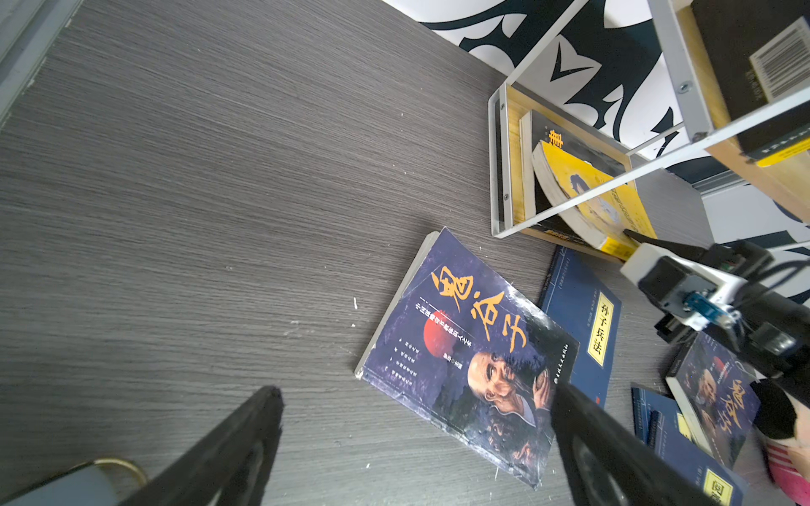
I'm aiming for the yellow label seen at (600, 332): left or right from here? Answer in a sentence. It's right for the yellow label seen at (600, 332).
how much left or right till im lined up with the book seen at (468, 353)
Roughly is fine. Tell me briefly. 5 cm right or so.
